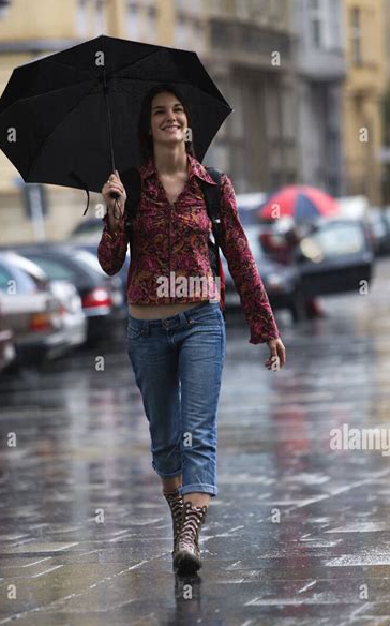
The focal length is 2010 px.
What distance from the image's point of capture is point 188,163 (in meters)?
8.06

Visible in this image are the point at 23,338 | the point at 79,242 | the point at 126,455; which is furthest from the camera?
the point at 79,242

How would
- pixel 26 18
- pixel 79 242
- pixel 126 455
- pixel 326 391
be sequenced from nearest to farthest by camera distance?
pixel 126 455
pixel 326 391
pixel 79 242
pixel 26 18

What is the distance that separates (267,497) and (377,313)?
23.4m

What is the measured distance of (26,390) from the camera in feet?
71.5

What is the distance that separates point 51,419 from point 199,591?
10.3 meters

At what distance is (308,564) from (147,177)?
1713 mm

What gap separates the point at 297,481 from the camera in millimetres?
11743

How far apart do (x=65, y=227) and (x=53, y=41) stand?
4496mm

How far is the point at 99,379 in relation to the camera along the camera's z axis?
75.0ft

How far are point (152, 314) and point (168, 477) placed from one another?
72 centimetres

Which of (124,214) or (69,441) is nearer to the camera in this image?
(124,214)

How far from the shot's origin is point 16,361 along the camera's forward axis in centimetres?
2366

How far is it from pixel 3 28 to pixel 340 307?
44.6 ft

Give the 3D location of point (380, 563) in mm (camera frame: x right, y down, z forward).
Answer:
(755, 1016, 8158)

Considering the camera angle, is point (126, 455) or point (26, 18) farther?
point (26, 18)

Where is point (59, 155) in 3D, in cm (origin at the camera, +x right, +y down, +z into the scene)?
(-56, -65, 832)

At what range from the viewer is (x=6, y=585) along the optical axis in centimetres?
813

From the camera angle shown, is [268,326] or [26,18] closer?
[268,326]

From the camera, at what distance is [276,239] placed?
33350 millimetres

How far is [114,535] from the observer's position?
964 centimetres

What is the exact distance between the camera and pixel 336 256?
35478mm

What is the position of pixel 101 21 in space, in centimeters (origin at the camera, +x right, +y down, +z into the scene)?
(-237, -735, 5075)
